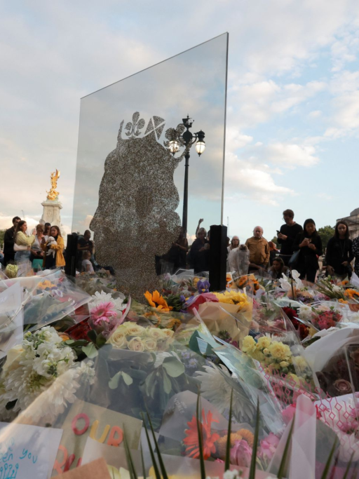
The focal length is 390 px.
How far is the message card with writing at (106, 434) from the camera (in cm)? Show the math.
Edges: (60, 439), (140, 439)
Actual size ≈ 16.2 cm
Size in pixels = 140 - 60 = 80 px
Distance = focal length * actual size / size in pixels = 390 * 16.2 / 80 = 79.0 cm
